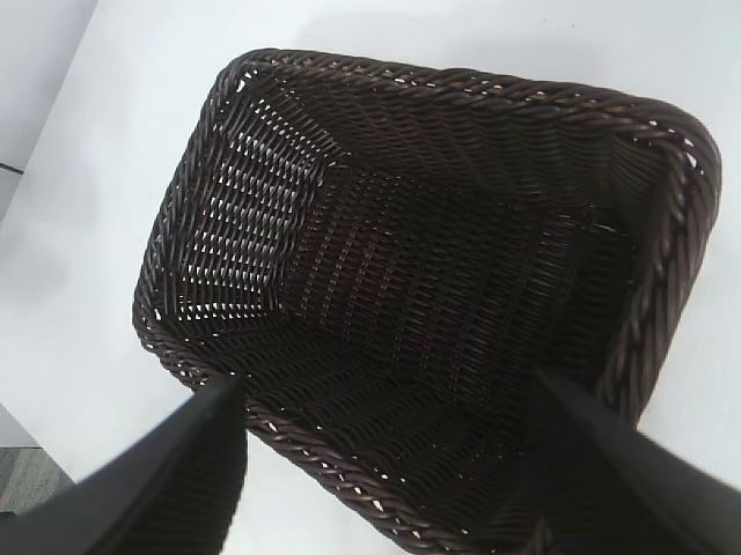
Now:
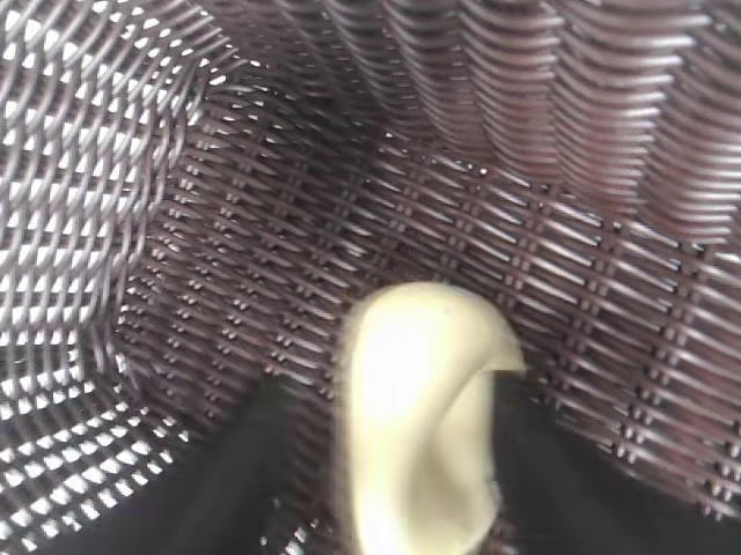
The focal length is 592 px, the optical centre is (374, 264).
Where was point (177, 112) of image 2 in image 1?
[312, 180]
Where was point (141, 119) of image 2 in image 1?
[296, 182]
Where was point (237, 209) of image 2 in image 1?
[338, 224]
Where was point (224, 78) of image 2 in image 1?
[334, 162]
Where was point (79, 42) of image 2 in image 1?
[272, 147]
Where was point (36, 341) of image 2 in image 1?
[244, 288]
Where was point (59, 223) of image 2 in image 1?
[258, 230]
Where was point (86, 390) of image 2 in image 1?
[264, 315]
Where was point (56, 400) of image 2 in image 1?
[252, 317]
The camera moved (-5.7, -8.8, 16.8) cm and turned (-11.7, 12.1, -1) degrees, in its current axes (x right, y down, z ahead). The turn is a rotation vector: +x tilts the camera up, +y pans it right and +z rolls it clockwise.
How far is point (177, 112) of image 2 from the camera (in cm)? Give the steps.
Same point in image 1: (312, 180)
Lens distortion: small
Corrected for the turn = (312, 180) rotated by (11.7, -12.1, 1) degrees = (176, 41)
Disparity in y = 41 - 112 = -71 px
Pixels from centre = 41 - 264 = -223 px
Depth = (focal length · move down - pixels from centre · move ahead) / disparity = (592 · (-8.8) - (-223) · 16.8) / (-71) = (-5209.6 - (-3746.4)) / (-71) = -1463.2 / (-71) = 20.6 cm
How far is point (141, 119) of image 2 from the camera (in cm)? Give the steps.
Same point in image 1: (296, 182)
Lens distortion: small
Corrected for the turn = (296, 182) rotated by (11.7, -12.1, 1) degrees = (157, 42)
Disparity in y = 42 - 119 = -77 px
Pixels from centre = 42 - 264 = -222 px
Depth = (focal length · move down - pixels from centre · move ahead) / disparity = (592 · (-8.8) - (-222) · 16.8) / (-77) = (-5209.6 - (-3729.6)) / (-77) = -1480 / (-77) = 19.2 cm
